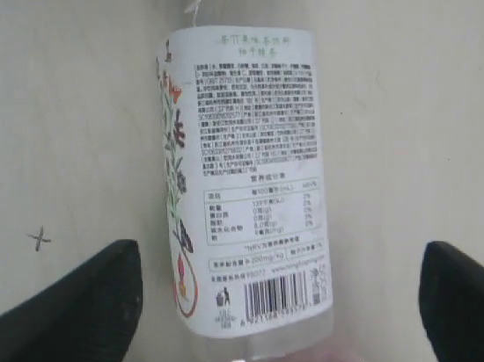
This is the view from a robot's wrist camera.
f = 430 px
**How broad is the white label? Tell me briefly.**
The white label: about 60 millimeters.

**Range to the white label? Tell me briefly.**
Estimated at 153 millimeters.

**Please estimate the real-world length of the white label, taking its longest visible dimension. Tell me briefly.**
Looks like 108 millimeters.

